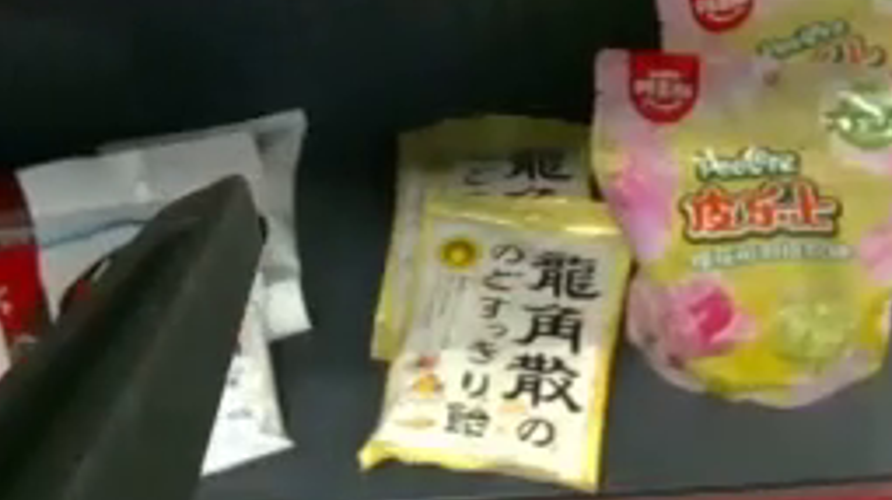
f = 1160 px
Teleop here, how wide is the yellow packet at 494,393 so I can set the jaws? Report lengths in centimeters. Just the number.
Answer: 12.1
